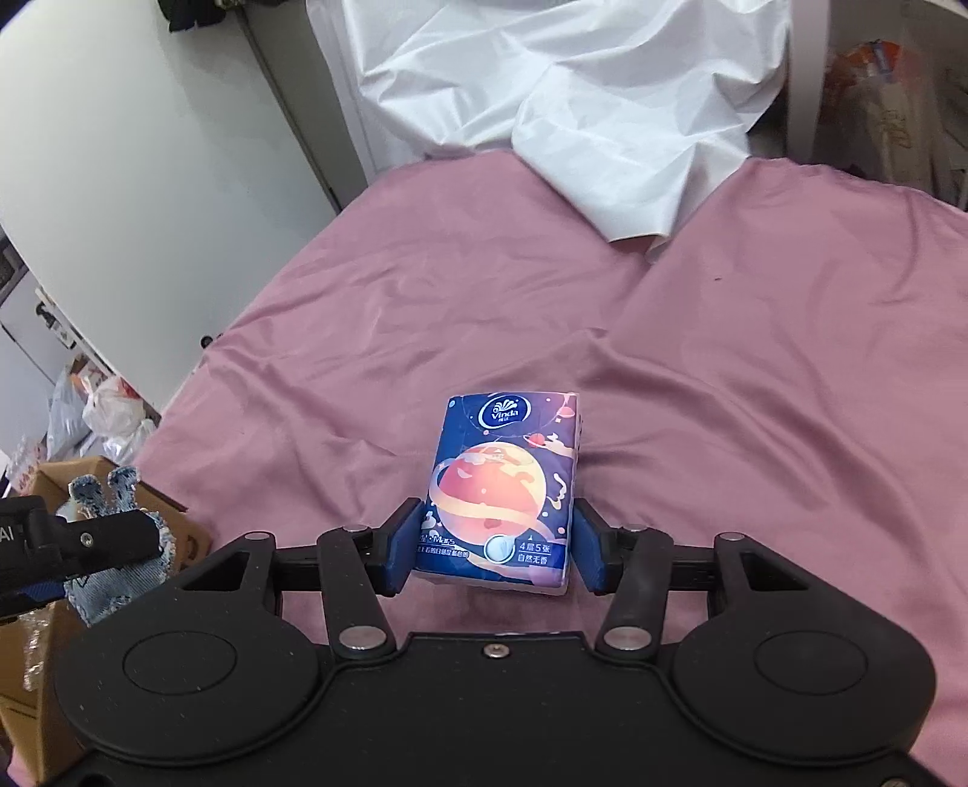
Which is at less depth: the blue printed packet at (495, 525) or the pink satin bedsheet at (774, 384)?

the blue printed packet

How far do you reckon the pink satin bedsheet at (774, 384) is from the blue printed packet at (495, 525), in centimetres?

14.5 centimetres

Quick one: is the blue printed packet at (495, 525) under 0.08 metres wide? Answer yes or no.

yes

